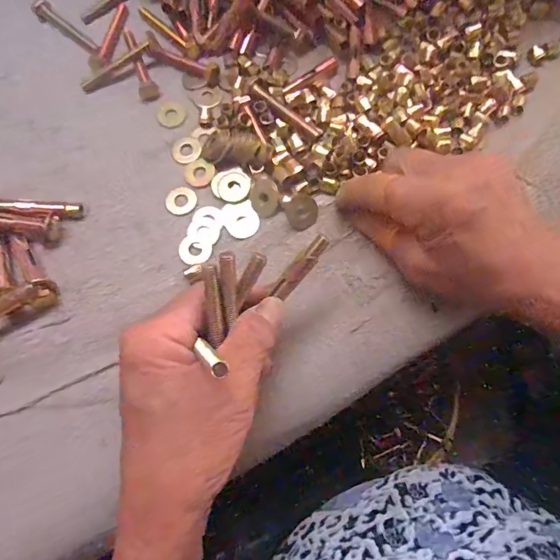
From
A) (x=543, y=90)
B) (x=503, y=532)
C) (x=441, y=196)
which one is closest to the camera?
(x=441, y=196)

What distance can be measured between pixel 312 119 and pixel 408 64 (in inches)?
3.08

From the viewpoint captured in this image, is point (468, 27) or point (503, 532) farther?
point (468, 27)

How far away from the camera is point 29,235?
266 mm

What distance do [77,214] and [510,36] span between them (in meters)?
0.313

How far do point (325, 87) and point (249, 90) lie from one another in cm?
5.3

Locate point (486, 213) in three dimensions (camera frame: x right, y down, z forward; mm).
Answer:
(100, -32, 209)

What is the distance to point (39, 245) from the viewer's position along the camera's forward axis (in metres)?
0.268

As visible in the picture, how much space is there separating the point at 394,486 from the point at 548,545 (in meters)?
0.097

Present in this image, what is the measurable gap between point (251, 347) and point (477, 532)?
19.9 cm

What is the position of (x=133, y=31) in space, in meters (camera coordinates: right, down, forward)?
(-0.110, -0.187, 0.322)

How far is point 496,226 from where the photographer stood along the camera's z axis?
21.0cm

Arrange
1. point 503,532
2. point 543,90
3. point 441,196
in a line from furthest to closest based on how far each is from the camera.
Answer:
point 543,90
point 503,532
point 441,196

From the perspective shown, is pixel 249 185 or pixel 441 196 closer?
pixel 441 196

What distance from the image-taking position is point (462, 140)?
0.920ft

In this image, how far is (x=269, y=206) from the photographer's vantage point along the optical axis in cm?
27.0

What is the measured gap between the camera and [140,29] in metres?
0.323

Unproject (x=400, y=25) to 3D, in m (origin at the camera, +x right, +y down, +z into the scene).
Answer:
(0.087, -0.184, 0.309)

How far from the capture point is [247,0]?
0.301 meters

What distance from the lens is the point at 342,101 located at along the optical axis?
292 millimetres

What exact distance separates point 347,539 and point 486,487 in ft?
0.332

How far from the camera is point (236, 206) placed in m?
0.277

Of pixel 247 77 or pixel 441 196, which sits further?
pixel 247 77
